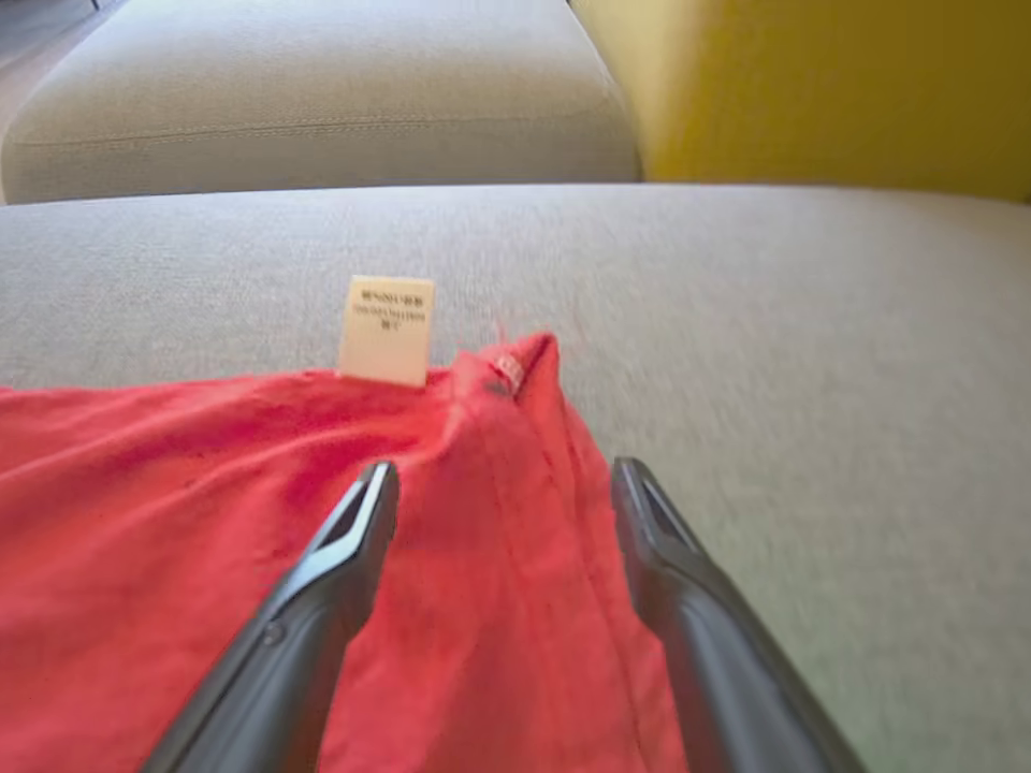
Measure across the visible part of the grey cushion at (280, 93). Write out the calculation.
Real size ≈ 50.8 cm
Endpoints: (26, 103), (612, 82)
Size in pixels = sqrt((612 - 26)^2 + (103 - 82)^2) = 586 px
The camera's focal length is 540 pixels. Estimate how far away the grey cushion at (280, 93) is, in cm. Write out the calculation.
Distance from the camera = focal length * real size / size in pixels = 540 * 50.8 / 586 = 46.8 cm
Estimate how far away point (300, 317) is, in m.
0.206
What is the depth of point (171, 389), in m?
0.169
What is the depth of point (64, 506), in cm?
13.9
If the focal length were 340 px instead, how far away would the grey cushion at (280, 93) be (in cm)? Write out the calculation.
Distance from the camera = focal length * real size / size in pixels = 340 * 50.8 / 586 = 29.5 cm
